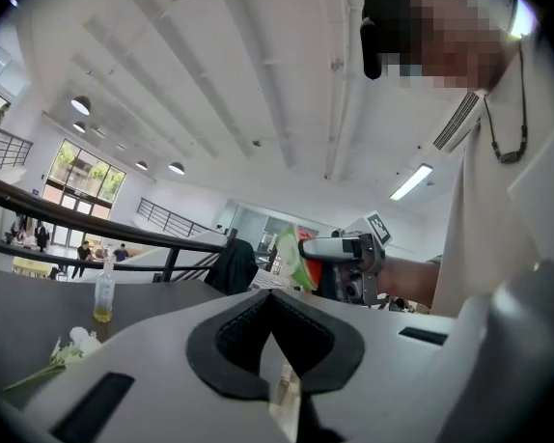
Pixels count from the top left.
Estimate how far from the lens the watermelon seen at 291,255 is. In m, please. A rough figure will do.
0.19
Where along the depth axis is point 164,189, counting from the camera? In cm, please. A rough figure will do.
509
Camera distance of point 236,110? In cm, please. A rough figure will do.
276
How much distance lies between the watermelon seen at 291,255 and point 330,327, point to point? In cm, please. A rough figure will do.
14
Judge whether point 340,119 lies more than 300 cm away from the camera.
Nope.
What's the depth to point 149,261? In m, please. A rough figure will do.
1.79
